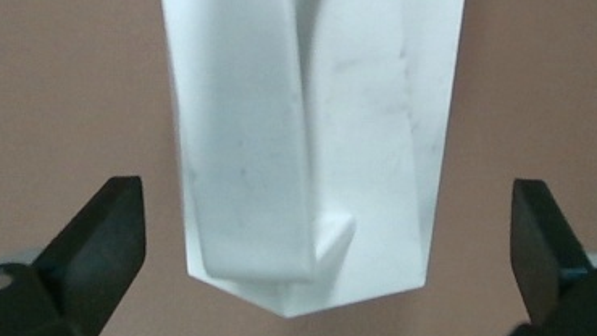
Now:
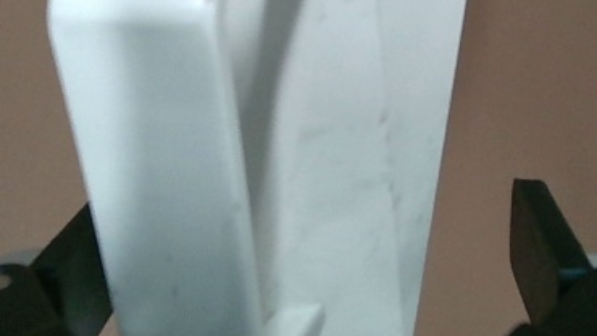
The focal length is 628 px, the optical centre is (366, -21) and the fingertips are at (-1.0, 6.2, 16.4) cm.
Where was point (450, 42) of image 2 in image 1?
[456, 6]
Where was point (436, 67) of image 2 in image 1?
[445, 18]
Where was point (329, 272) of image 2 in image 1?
[359, 186]
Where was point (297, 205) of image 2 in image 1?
[332, 126]
